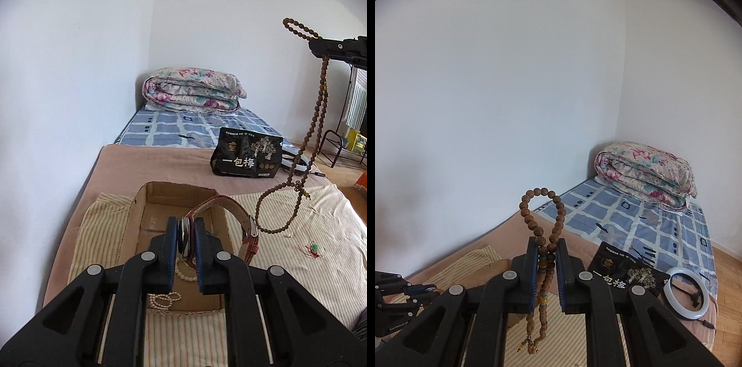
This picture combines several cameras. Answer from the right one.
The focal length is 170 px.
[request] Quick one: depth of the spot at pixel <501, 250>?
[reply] Approximately 0.541 meters.
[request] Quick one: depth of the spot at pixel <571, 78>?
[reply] Approximately 0.719 meters.
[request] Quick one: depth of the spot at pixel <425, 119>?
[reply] Approximately 0.304 meters.
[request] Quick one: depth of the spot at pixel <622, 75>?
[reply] Approximately 1.271 meters.
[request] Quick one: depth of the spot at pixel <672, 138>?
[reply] Approximately 1.223 meters.
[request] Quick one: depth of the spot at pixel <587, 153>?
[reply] Approximately 1.148 meters.
